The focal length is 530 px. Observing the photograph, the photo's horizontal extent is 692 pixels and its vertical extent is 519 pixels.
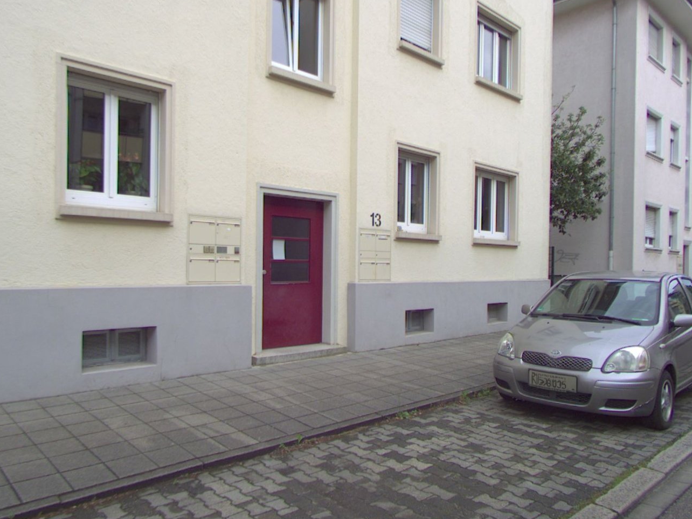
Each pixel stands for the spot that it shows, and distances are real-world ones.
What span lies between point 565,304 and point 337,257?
3.22 metres

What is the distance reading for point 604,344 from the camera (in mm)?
5330

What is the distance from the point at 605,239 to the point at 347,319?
13266mm

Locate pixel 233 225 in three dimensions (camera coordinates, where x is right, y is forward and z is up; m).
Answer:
(-1.44, 6.70, 0.42)

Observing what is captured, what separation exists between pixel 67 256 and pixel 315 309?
12.5 ft

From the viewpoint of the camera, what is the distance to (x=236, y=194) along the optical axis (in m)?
6.75

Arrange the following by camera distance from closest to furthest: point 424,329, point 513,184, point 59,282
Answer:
point 59,282
point 424,329
point 513,184

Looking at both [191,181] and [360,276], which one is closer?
[191,181]

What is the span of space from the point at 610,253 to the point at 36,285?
1763cm

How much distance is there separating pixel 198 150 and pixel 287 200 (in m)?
1.72

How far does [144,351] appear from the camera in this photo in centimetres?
598

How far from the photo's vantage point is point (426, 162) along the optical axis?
32.6ft

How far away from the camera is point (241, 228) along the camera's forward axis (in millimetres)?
6800

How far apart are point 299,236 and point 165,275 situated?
3389mm

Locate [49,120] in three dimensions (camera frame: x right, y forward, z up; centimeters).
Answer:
(-297, 515, 134)

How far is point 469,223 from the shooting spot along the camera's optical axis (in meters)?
10.6

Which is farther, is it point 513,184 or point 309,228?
point 513,184

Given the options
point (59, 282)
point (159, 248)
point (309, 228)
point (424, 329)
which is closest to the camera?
point (59, 282)

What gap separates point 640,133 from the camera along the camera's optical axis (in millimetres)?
17924

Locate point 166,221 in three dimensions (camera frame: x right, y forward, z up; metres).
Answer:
(-2.07, 6.02, 0.42)

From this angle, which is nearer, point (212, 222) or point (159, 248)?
point (159, 248)

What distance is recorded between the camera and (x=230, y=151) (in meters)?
6.70

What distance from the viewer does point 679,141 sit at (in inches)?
843
